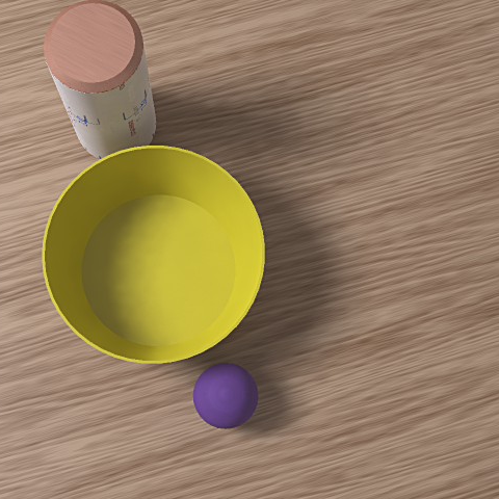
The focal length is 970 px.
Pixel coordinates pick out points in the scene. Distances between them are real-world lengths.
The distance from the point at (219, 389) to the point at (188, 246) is 10.2 cm.
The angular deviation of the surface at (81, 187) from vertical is 11°.
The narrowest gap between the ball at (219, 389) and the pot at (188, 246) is 1.4 cm.
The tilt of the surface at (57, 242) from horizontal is 77°.
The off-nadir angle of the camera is 12°.
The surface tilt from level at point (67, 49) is 0°.
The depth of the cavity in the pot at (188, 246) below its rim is 5.5 cm.
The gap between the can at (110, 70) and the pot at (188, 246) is 1.0 cm.
